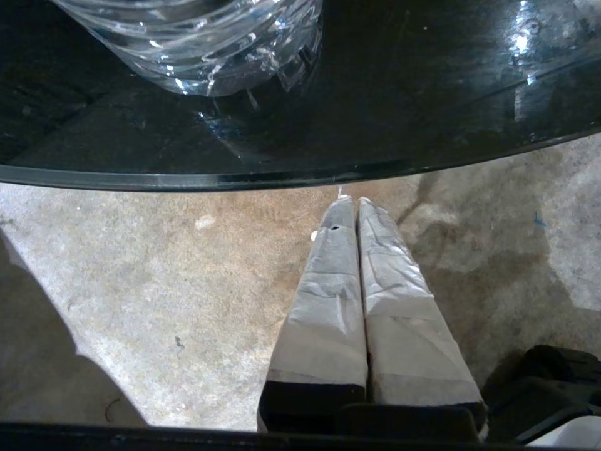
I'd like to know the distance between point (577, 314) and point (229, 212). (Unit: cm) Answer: Approximately 51.1 centimeters
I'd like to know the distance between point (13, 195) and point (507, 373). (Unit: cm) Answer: Approximately 73.2 centimeters
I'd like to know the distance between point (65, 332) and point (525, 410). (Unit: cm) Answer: Approximately 57.3 centimeters
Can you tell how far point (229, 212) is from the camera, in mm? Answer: Approximately 563 millimeters
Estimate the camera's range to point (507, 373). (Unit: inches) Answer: Approximately 21.9 inches
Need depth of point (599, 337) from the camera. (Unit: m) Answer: Approximately 0.554 meters
